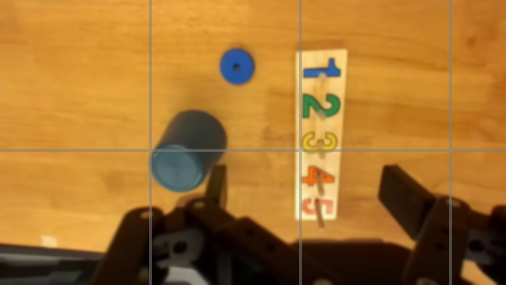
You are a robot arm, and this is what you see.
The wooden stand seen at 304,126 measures 55 mm across.
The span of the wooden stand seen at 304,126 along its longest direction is 224 mm.
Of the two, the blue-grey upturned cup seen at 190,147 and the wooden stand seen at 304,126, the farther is the wooden stand.
